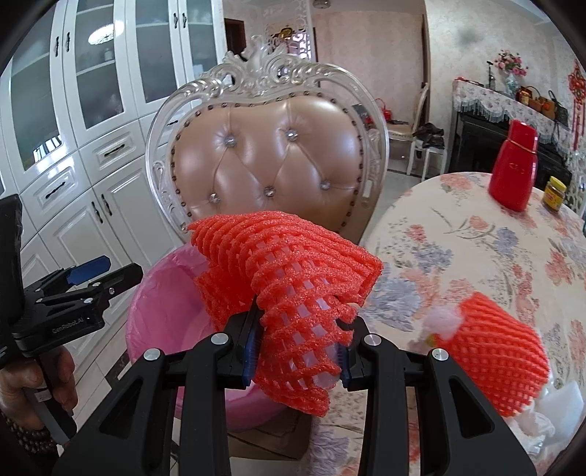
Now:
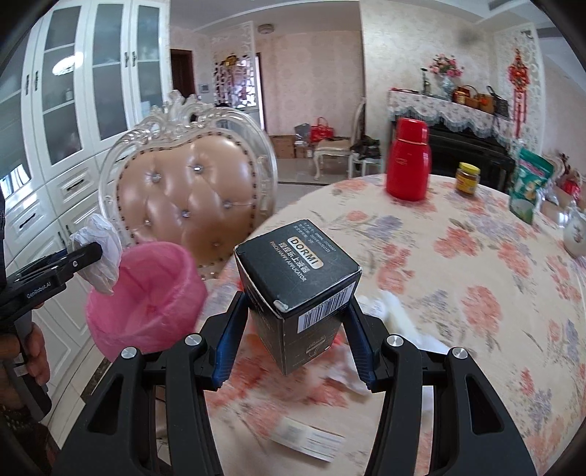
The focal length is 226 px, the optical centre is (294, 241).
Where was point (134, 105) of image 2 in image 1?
[185, 68]
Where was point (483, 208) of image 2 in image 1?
[567, 229]
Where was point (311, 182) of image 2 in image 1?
hidden
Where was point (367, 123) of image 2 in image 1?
[431, 111]
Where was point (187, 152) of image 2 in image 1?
[277, 112]
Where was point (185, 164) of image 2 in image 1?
[274, 127]
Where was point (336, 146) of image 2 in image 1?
[397, 130]
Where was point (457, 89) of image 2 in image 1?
[521, 89]
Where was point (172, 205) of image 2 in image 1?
[252, 178]
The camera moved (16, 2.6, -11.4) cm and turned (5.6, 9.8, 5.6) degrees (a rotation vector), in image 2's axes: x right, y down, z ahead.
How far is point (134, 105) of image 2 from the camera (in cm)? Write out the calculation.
In image 1: (185, 68)
Lens distortion: too large to triangulate
Estimated depth ≈ 102.8 cm
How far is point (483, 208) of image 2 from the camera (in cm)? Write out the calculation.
In image 1: (567, 229)
Lens distortion: too large to triangulate
Estimated depth ≈ 54.6 cm
